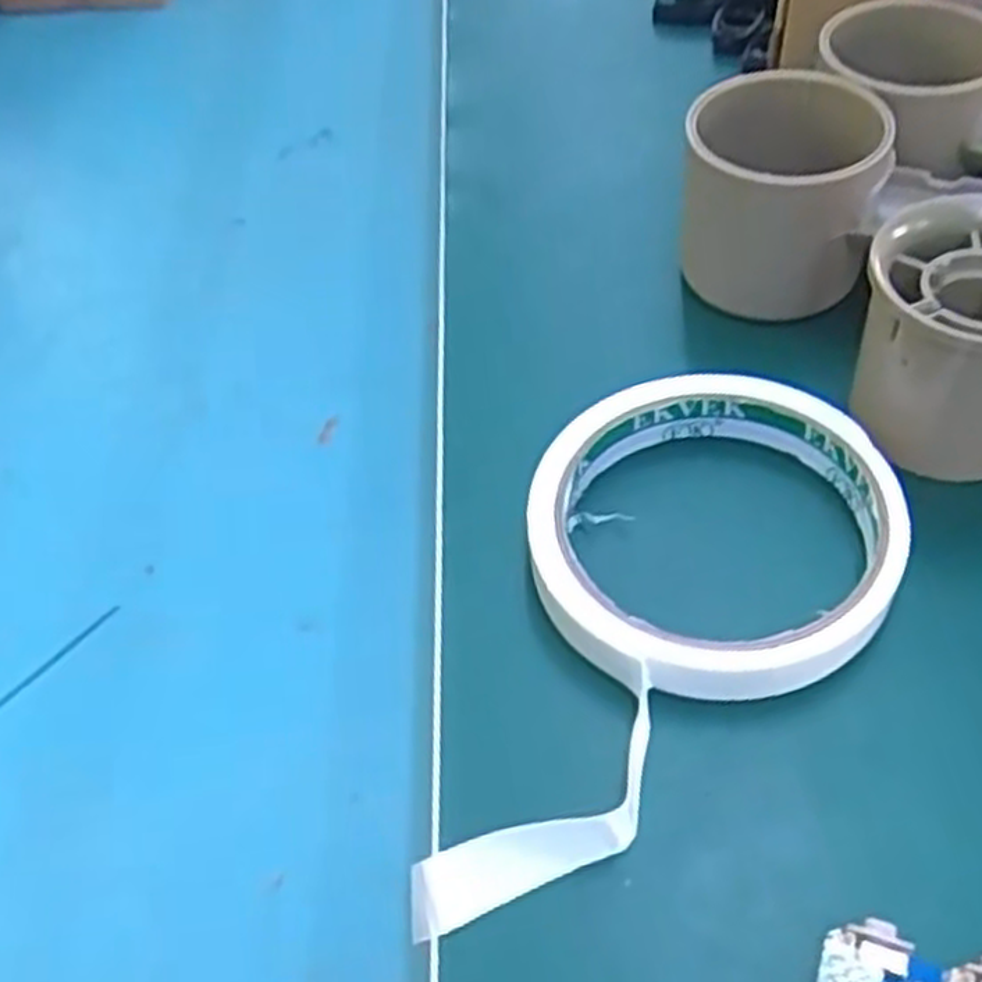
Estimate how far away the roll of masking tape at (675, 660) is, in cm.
24.7
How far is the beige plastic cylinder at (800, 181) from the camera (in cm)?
32.0
